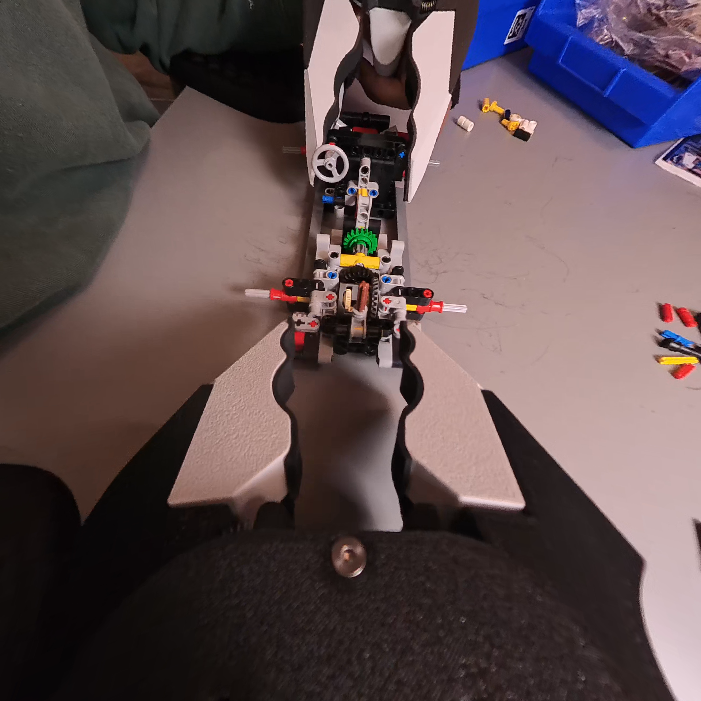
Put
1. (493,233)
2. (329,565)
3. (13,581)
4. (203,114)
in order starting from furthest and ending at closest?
1. (203,114)
2. (493,233)
3. (13,581)
4. (329,565)

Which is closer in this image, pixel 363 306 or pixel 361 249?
pixel 363 306

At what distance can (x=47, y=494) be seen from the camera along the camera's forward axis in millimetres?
128

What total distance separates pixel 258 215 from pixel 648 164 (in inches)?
15.60

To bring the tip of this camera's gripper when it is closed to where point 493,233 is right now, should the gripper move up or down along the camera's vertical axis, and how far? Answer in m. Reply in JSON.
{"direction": "up", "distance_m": 0.081}

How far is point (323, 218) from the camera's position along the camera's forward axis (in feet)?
0.737

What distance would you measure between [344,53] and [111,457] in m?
0.266

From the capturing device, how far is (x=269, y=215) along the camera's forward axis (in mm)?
232

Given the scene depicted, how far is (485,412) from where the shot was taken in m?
0.083

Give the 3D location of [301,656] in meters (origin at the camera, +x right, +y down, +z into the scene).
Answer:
(-0.007, 0.041, 0.040)

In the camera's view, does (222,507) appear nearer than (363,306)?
Yes

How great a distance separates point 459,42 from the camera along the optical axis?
178 millimetres

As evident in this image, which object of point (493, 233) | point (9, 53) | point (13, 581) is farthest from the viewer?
point (493, 233)

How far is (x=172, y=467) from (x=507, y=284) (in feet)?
0.747

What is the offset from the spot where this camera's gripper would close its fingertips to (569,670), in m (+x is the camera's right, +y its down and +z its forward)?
(0.029, 0.056, -0.114)

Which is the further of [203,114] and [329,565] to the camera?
[203,114]

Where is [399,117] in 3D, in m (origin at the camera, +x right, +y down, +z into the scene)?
(0.052, -0.247, 0.312)

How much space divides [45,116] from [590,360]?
1.156 ft

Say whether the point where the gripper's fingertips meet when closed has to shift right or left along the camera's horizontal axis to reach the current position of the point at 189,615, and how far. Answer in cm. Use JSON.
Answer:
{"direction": "left", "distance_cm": 2.4}

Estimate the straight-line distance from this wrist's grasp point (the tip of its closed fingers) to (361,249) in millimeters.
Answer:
54

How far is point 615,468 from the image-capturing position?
0.160 meters

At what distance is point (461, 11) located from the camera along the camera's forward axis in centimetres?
17.5

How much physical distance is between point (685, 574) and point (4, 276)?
14.74 inches

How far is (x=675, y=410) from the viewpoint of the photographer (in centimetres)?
17.8

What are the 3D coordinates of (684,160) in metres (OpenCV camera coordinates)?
(0.351, -0.200, 0.309)

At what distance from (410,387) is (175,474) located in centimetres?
7.4

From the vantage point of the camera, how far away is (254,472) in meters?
0.067
